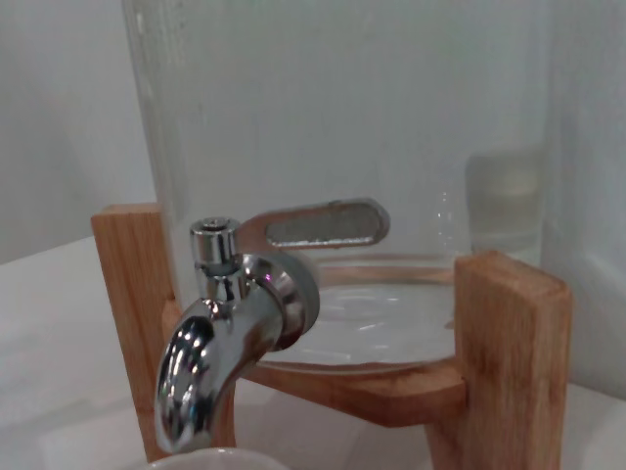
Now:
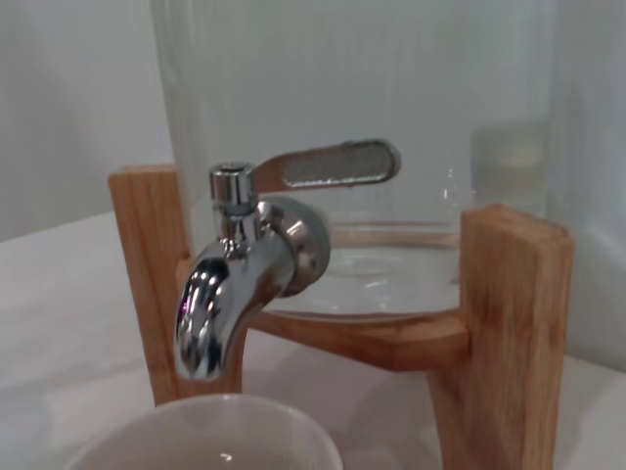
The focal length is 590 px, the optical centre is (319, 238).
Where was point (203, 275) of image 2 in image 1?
[188, 336]
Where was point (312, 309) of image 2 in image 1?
[303, 359]
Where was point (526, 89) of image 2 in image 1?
[519, 126]
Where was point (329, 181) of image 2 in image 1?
[315, 242]
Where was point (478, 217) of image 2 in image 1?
[473, 268]
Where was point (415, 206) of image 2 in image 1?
[407, 248]
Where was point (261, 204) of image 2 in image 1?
[246, 258]
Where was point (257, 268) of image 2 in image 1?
[244, 327]
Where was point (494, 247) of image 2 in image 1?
[490, 300]
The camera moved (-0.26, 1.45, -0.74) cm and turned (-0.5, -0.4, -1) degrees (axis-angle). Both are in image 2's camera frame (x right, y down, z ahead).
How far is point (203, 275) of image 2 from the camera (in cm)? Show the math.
In image 1: (188, 336)
Lens distortion: small
Corrected for the turn = (188, 336) rotated by (0.5, 0.4, 1) degrees = (191, 328)
Disparity in y = 328 − 275 = 53 px
Pixels from centre = 328 − 238 = 90 px
Depth = (focal length × move down − pixels from centre × move ahead) ÷ disparity = (590 × 1.45 − 90 × (-0.74)) ÷ 53 = (855.5 − (-66.6)) ÷ 53 = 922.1 ÷ 53 = 17.4 cm
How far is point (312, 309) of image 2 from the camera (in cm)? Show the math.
In image 1: (303, 359)
Lens distortion: small
Corrected for the turn = (303, 359) rotated by (0.5, 0.4, 1) degrees = (305, 353)
Disparity in y = 353 − 309 = 44 px
Pixels from centre = 353 − 238 = 115 px
Depth = (focal length × move down − pixels from centre × move ahead) ÷ disparity = (590 × 1.45 − 115 × (-0.74)) ÷ 44 = (855.5 − (-85.1)) ÷ 44 = 940.6 ÷ 44 = 21.4 cm
